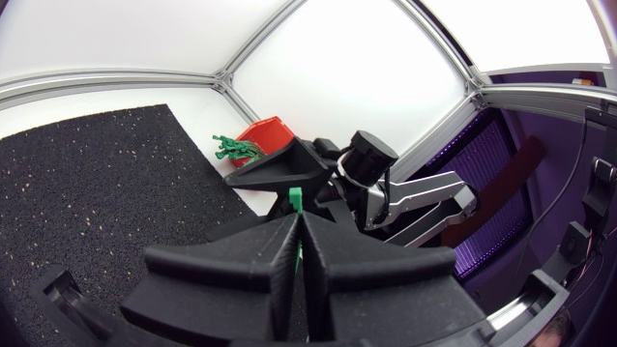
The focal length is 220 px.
3D distance between the spot at (x=217, y=55) and the spot at (x=267, y=19):
232 mm
3D distance between the spot at (x=440, y=44) and the spot at (x=328, y=77):
455 mm
3D distance between the spot at (x=423, y=253) and the spot at (x=449, y=72):
872 mm
the spot at (x=440, y=44) camera distance:
593 mm
closer one (the spot at (x=423, y=253), the spot at (x=217, y=55)):
The spot at (x=423, y=253)
measured depth of the spot at (x=267, y=19):
658 mm
